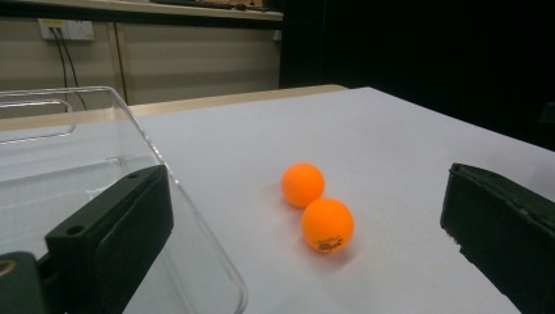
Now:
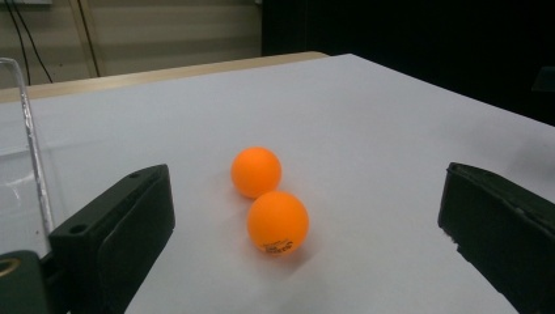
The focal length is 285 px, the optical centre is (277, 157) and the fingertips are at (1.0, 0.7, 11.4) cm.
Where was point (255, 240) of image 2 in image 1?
[309, 238]
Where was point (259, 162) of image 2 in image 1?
[307, 176]
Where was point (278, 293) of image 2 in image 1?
[330, 284]
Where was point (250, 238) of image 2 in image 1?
[304, 237]
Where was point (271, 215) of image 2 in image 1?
[323, 217]
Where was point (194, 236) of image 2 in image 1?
[252, 236]
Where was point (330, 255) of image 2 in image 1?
[371, 256]
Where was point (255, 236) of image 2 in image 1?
[309, 234]
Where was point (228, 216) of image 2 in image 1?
[280, 221]
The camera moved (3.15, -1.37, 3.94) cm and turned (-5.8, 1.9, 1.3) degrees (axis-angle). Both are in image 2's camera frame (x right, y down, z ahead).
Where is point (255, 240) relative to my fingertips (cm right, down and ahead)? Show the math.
Same point in image 1: (309, 238)
Lens distortion: small
Without the rotation = (309, 238) rotated by (5.8, -1.9, -1.3) degrees = (300, 207)
Disparity in x = 300 - 255 = 45 px
Pixels from centre = 300 - 277 = 23 px
Depth = (focal length × move right - pixels from centre × move ahead) / disparity = (285 × 3.15 - 23 × 3.94) / 45 = (897.75 - 90.62) / 45 = 807.13 / 45 = 17.9 cm
Right of the camera = (x - centre x) × depth / focal length = (255 - 277) × 17.9 / 285 = -1.4 cm
Down from the camera = (y - centre y) × depth / focal length = (240 - 157) × 17.9 / 285 = 5.2 cm
From the fingertips = (right, down, depth) - fingertips = (-1.4, 5.2, 17.9) - (1.0, 0.7, 11.4) = (-2.4, 4.5, 6.5) cm
Is that point where the fingertips would close? no
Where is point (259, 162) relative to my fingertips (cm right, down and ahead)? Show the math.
Same point in image 1: (307, 176)
Lens distortion: small
Without the rotation = (307, 176) rotated by (5.8, -1.9, -1.3) degrees = (298, 147)
Disparity in x = 298 - 259 = 39 px
Pixels from centre = 298 - 277 = 21 px
Depth = (focal length × move right - pixels from centre × move ahead) / disparity = (285 × 3.15 - 21 × 3.94) / 39 = (897.75 - 82.74) / 39 = 815.01 / 39 = 20.9 cm
Right of the camera = (x - centre x) × depth / focal length = (259 - 277) × 20.9 / 285 = -1.3 cm
Down from the camera = (y - centre y) × depth / focal length = (162 - 157) × 20.9 / 285 = 0.4 cm
From the fingertips = (right, down, depth) - fingertips = (-1.3, 0.4, 20.9) - (1.0, 0.7, 11.4) = (-2.3, -0.3, 9.5) cm
Is that point where the fingertips would close? no
